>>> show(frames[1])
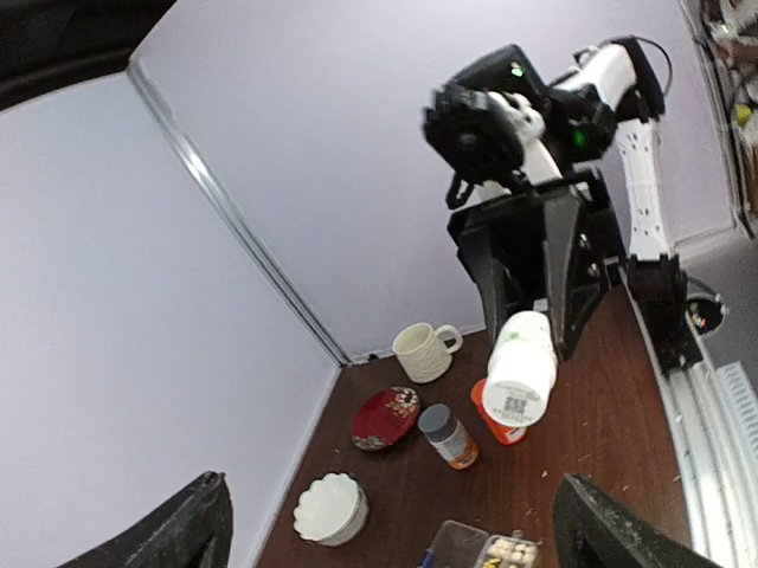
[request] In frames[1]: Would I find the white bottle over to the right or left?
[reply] right
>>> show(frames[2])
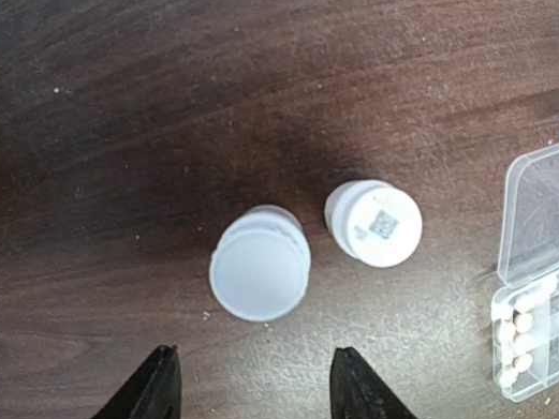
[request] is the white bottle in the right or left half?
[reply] right
